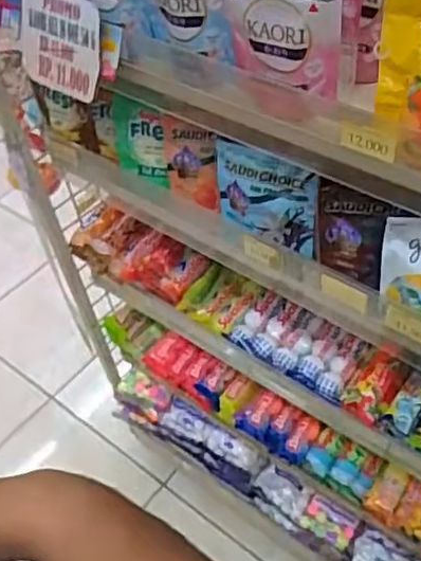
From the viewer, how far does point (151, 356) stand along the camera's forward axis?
1.218 metres

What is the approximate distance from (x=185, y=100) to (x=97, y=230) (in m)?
0.525

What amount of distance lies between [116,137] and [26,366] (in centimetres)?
124.9

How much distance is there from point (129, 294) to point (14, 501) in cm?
71.9

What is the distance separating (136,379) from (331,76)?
3.286 feet

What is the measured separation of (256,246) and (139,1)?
293 mm

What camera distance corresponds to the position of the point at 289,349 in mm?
930

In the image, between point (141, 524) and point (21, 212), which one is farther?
point (21, 212)

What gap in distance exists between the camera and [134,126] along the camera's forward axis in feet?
2.654

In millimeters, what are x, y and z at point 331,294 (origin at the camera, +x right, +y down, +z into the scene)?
(136, 15, 689)

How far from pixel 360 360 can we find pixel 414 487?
0.243m

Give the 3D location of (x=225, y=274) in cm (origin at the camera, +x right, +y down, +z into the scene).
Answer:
(2.7, -1.1, 102.1)

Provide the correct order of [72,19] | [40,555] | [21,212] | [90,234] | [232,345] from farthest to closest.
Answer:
1. [21,212]
2. [90,234]
3. [232,345]
4. [72,19]
5. [40,555]

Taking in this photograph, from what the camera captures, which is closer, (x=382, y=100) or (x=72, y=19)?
(x=382, y=100)

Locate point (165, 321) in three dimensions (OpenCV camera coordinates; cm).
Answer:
(-7.2, 6.5, 105.4)

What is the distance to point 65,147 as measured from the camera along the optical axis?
0.917 metres

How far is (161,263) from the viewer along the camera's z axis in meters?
0.950

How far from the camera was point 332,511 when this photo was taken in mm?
1219

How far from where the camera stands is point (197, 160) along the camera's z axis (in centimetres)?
76.0

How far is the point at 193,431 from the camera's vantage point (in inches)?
52.95

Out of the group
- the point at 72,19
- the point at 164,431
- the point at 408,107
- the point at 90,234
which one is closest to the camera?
the point at 408,107

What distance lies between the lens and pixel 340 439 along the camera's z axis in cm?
106.2
